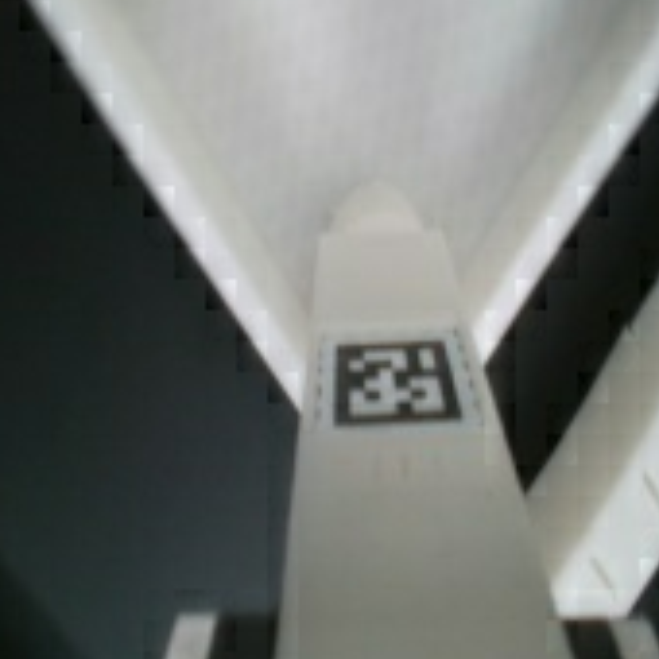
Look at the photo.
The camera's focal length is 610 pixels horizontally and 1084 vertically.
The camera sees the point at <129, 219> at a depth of 18.9 cm.
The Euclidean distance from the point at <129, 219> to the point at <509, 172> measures 11.5 cm.
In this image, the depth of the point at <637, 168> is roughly 18.2 cm.
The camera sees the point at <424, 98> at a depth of 17.9 cm.
